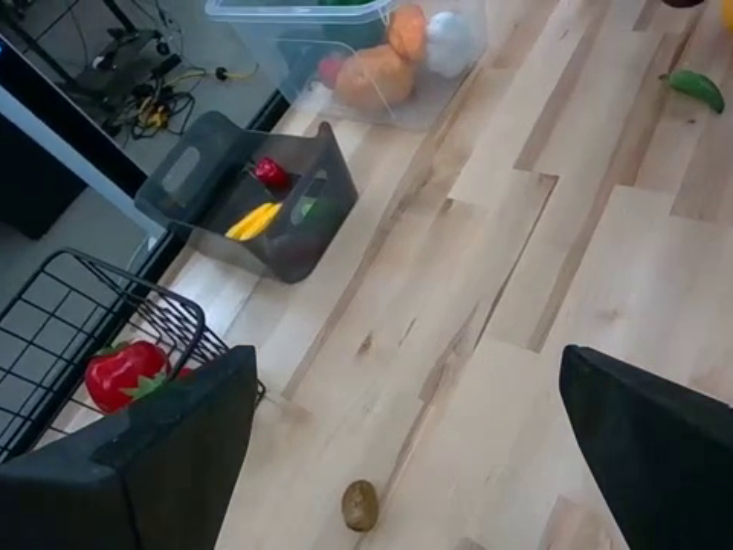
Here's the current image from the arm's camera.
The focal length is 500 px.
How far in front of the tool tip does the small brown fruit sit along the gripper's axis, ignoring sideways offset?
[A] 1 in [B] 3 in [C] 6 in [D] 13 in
C
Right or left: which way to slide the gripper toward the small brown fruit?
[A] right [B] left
B
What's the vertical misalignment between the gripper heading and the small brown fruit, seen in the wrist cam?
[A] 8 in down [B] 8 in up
A
